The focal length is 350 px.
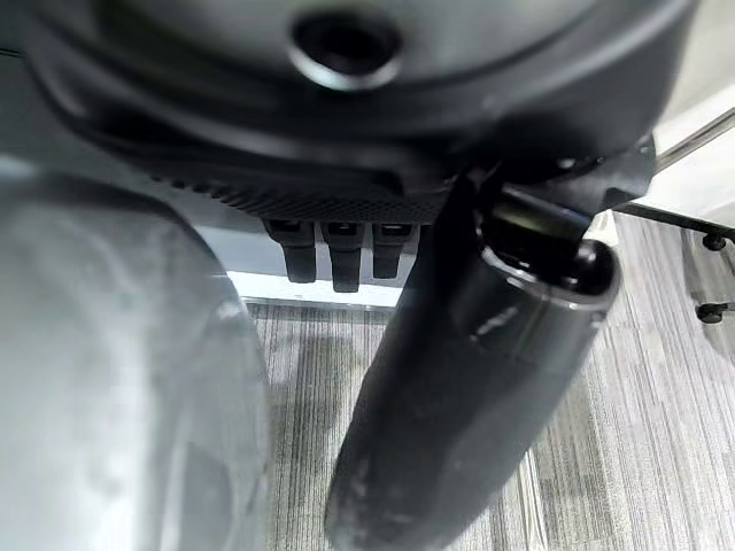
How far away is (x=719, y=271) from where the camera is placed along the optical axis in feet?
3.640

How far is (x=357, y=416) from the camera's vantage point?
9.6 centimetres

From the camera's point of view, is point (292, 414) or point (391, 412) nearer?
point (391, 412)

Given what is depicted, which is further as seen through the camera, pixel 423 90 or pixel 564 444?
pixel 564 444

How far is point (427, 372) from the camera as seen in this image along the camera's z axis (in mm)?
71

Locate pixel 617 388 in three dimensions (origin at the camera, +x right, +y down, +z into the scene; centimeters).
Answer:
(58.0, 24.6, 86.5)

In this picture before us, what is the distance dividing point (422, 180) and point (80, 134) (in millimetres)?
59

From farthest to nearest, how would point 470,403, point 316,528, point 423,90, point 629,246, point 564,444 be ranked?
point 629,246 > point 564,444 > point 316,528 > point 470,403 > point 423,90

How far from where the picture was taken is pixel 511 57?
0.044 metres

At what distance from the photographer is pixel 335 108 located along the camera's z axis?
51mm

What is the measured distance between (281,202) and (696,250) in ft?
4.800

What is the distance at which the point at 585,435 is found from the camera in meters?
0.802

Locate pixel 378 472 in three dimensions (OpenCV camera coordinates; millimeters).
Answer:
(-1, 45, 86)

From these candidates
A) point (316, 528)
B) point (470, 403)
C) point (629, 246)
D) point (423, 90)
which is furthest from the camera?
point (629, 246)

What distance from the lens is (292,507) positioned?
60.7 centimetres

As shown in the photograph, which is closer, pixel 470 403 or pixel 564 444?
pixel 470 403

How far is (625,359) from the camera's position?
0.899 meters

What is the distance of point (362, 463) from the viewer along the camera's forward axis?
0.296 feet

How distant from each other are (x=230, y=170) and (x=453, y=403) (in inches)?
2.44

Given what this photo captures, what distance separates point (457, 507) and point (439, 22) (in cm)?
9.4

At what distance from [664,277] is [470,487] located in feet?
4.131

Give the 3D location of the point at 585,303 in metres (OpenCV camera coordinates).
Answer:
(0.033, 0.002, 0.057)

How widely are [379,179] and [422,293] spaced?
23mm
